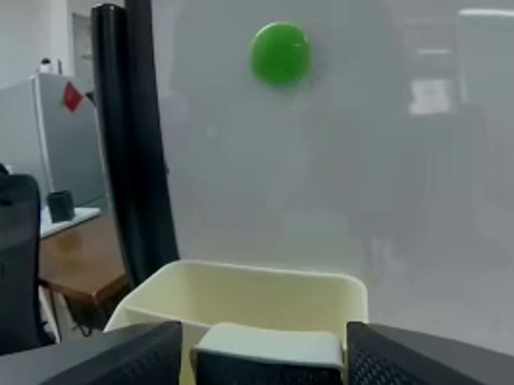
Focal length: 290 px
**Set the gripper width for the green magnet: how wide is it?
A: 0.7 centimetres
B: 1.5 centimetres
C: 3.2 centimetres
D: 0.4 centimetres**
C

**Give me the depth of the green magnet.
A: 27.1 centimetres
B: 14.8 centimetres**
B

